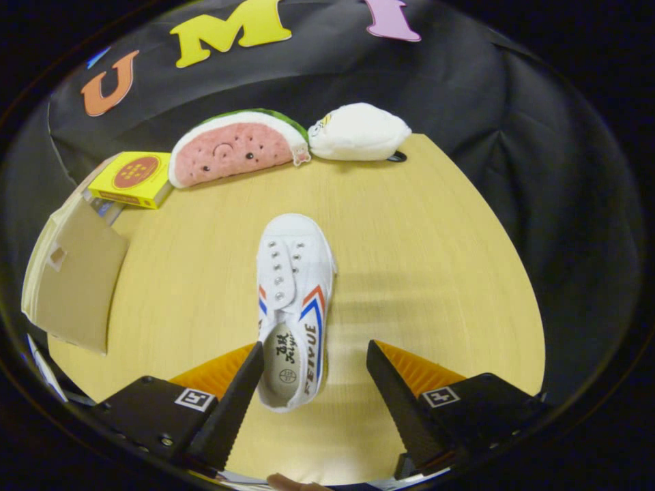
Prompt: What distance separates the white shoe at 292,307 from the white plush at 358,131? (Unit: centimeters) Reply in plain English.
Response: As the crow flies, the white shoe at 292,307 to the white plush at 358,131 is 33.0 cm.

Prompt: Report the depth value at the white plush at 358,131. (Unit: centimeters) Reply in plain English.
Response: The distance between the lens and the white plush at 358,131 is 32.4 cm.

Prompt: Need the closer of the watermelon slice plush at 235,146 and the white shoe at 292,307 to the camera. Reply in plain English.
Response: Of the watermelon slice plush at 235,146 and the white shoe at 292,307, the lower depth value goes to the white shoe.

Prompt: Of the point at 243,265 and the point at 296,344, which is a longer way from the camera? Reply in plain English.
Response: Between the point at 243,265 and the point at 296,344, the object deeper in the scene is the point at 243,265.

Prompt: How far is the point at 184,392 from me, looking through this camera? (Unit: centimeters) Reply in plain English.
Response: Looking through the camera, the point at 184,392 is about 5.7 cm away.

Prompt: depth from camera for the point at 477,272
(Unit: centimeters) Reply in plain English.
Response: Along the camera's viewing axis, the point at 477,272 is 23.2 cm out.

